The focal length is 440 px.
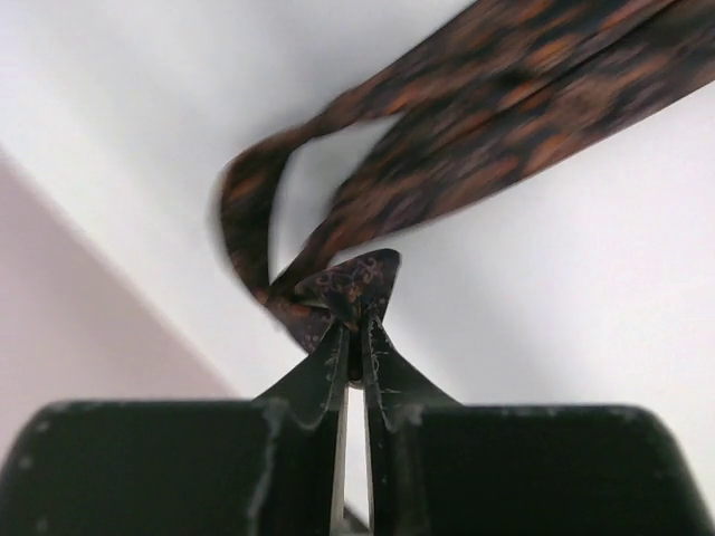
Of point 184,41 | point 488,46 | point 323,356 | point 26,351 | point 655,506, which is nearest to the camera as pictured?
point 655,506

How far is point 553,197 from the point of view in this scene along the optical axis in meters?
0.180

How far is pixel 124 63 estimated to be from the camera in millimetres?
219

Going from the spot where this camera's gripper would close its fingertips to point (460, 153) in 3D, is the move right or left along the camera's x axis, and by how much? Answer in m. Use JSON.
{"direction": "right", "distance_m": 0.041}

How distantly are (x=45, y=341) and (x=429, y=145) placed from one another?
1.070 ft

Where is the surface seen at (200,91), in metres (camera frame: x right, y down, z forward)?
(-0.080, -0.087, 0.212)

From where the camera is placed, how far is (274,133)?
0.210 meters

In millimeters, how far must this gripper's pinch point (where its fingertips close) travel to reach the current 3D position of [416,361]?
122

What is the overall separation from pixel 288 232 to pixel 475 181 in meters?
0.108

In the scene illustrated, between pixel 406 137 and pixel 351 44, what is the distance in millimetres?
43

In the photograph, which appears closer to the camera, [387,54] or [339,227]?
[387,54]

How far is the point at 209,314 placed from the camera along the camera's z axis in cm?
31.1

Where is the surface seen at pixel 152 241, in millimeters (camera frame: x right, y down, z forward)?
(-142, -18, 289)

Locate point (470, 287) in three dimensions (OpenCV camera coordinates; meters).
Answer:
(0.053, 0.009, 0.219)

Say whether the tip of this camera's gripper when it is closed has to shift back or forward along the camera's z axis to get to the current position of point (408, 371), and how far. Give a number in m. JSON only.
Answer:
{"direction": "back", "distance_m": 0.056}

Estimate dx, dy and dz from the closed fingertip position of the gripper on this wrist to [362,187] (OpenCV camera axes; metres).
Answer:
(0.001, -0.056, 0.053)

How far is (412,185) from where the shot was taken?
0.190 m

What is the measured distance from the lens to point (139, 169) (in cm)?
25.6

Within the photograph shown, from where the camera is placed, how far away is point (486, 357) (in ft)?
0.789

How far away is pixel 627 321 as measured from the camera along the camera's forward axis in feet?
0.653

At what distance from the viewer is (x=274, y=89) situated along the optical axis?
0.198 m

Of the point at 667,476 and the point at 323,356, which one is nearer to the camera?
the point at 667,476

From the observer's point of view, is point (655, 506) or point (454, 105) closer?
point (655, 506)

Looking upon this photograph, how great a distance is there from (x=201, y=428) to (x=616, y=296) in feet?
0.671

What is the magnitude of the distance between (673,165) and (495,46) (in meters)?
0.079

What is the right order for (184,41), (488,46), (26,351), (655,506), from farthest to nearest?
(26,351)
(184,41)
(488,46)
(655,506)

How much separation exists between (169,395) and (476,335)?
280mm
